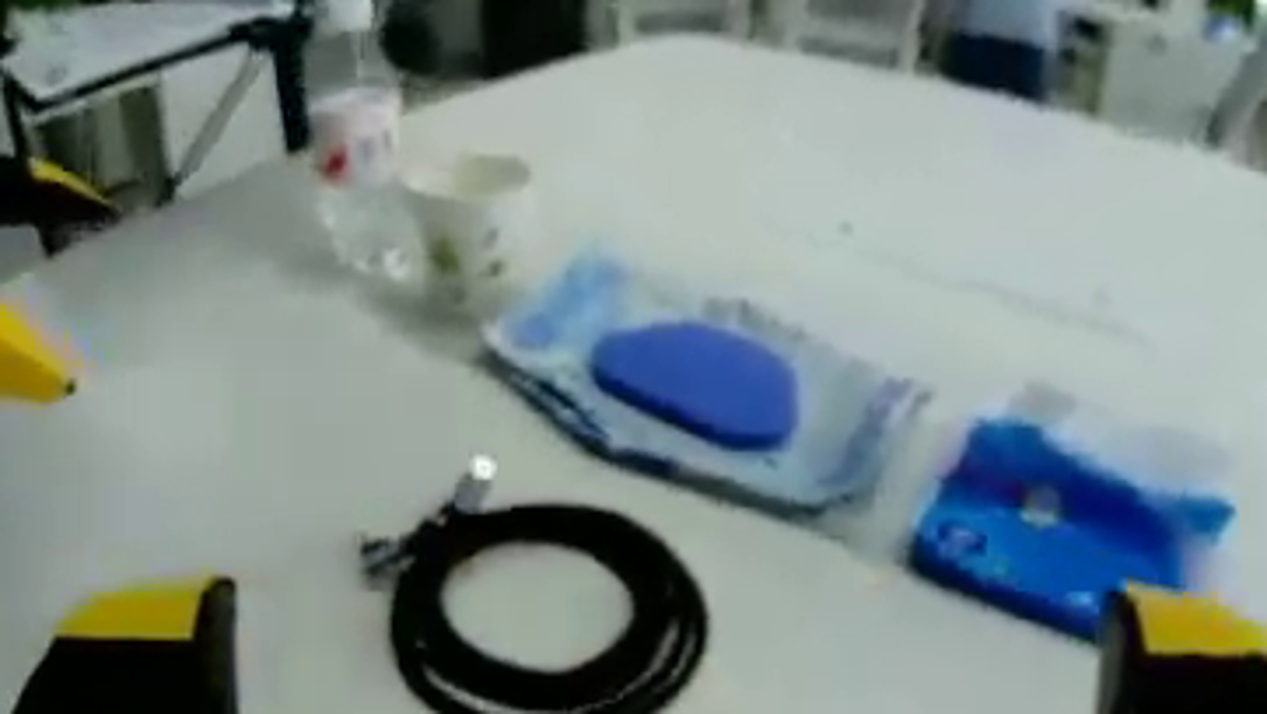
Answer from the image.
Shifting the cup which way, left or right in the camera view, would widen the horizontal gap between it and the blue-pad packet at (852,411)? left
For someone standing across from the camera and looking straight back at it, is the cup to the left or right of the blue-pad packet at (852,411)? right
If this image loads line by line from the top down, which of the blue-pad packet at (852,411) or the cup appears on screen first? the cup
